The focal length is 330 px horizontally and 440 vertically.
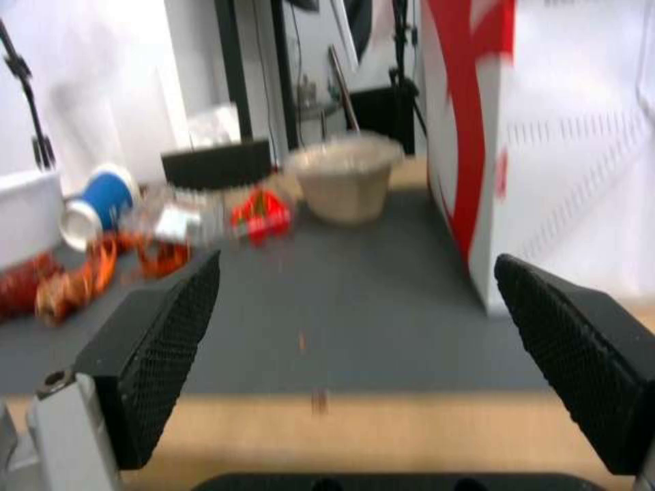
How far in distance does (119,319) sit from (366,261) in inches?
10.88

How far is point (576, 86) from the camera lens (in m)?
0.20

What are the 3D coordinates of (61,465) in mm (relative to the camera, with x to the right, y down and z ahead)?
(-47, 29, 58)

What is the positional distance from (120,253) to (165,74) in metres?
0.47

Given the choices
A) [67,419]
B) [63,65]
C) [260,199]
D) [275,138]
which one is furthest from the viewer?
[275,138]

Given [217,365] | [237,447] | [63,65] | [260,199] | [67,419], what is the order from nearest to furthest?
1. [67,419]
2. [237,447]
3. [217,365]
4. [260,199]
5. [63,65]

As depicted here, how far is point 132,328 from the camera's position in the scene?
8.0cm

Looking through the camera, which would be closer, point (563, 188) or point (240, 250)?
point (563, 188)

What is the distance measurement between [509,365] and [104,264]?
0.43m

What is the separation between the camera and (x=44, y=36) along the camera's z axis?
33.01 inches

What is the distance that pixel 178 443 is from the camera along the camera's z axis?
18.9cm

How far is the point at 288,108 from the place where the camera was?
144.7 cm

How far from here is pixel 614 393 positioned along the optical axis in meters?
0.07

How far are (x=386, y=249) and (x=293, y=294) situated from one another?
114 mm

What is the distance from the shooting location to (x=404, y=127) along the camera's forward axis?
2.26 m

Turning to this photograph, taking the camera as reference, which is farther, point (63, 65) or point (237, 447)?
point (63, 65)

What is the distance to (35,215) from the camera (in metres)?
0.52

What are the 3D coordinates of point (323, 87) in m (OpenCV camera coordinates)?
(-0.040, -0.945, 2.646)

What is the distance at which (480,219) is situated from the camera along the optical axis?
243 millimetres

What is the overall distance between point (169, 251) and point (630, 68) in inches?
17.15

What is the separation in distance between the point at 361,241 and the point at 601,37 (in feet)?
0.81

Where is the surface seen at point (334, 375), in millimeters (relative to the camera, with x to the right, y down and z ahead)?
(4, 63, 215)

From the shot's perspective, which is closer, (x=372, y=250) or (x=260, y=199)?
(x=372, y=250)
